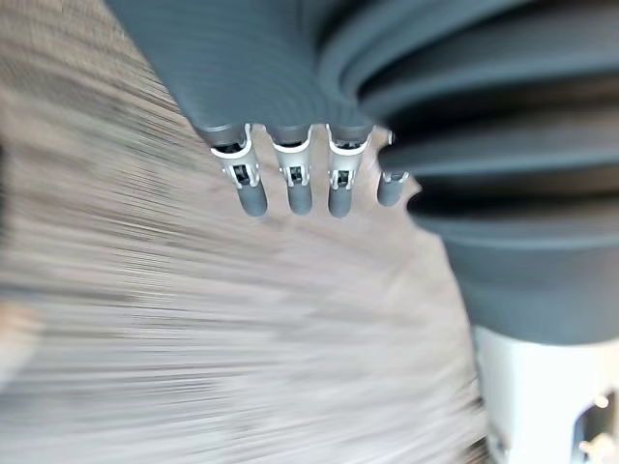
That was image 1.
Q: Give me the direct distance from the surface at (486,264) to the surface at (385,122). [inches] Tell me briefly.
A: Estimated: 2.3 in.
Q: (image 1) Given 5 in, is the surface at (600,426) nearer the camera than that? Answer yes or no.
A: no
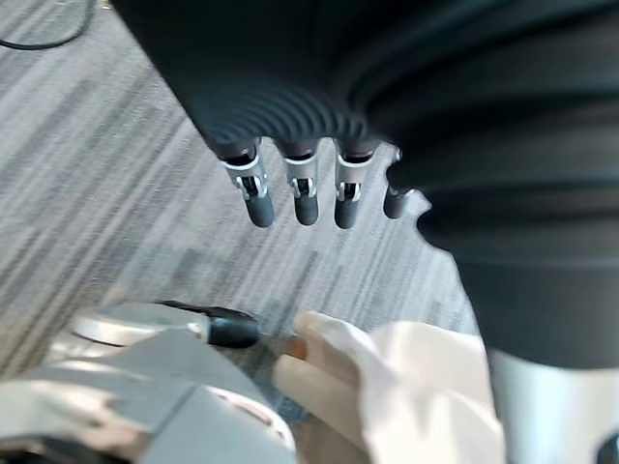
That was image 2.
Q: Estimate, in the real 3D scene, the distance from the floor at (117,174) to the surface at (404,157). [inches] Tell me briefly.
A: Just about 25.0 in.
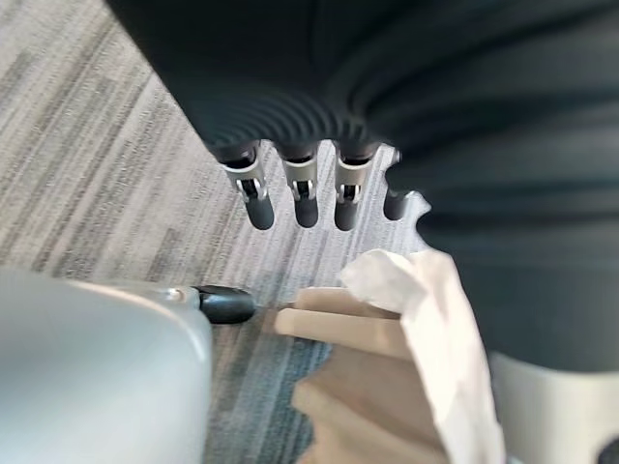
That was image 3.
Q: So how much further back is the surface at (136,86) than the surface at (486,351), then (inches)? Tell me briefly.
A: Close to 19.0 in.
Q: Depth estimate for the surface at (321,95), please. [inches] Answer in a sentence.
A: The surface at (321,95) sits about 2.7 in away.
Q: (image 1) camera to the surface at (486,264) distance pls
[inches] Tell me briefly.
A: About 3.8 in.
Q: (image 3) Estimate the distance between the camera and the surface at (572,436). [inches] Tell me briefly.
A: Depth: 2.9 in.
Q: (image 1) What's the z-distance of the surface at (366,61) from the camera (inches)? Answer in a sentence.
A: It's 2.4 in away.
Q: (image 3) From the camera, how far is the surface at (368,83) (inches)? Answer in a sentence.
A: It's roughly 2.3 in from the lens.
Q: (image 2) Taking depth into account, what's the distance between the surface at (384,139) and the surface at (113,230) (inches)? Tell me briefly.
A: Estimated: 23.9 in.
